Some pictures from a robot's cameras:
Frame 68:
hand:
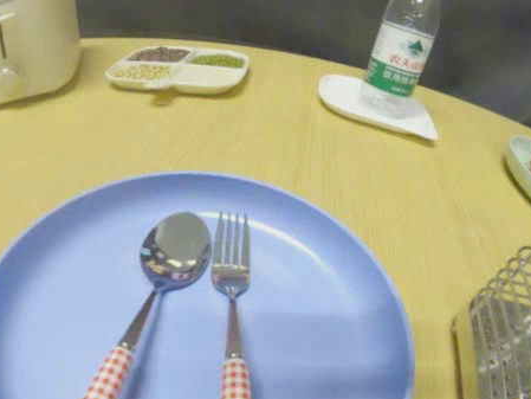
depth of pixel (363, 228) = 0.280 metres
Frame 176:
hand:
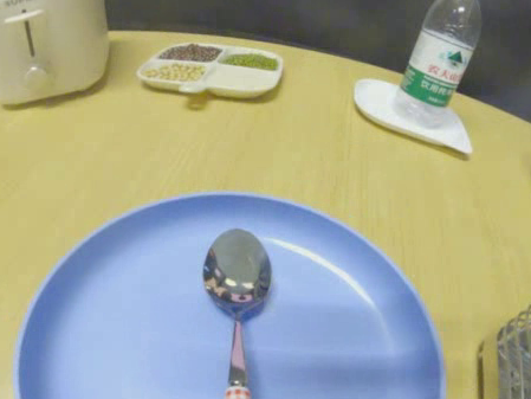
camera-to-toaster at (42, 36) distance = 0.316 metres
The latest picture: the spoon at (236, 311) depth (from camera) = 0.191 metres
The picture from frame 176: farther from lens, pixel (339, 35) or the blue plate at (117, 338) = pixel (339, 35)
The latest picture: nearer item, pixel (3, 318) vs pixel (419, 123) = pixel (3, 318)
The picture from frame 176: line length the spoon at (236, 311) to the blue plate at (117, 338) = 0.065 metres
